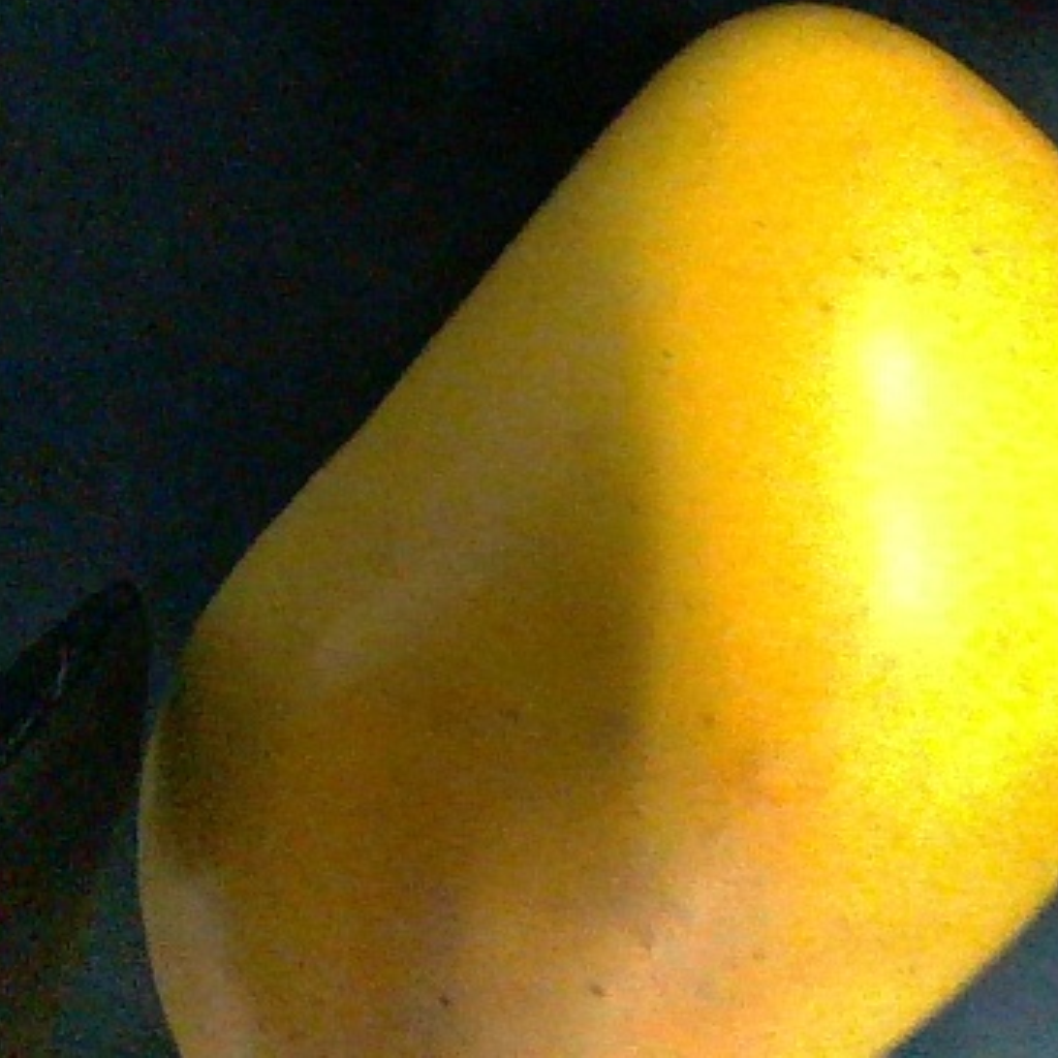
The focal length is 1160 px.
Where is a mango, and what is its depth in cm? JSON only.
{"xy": [704, 565], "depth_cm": 6.9}
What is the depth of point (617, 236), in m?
0.076
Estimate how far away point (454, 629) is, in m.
0.076
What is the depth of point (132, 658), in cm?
9.3
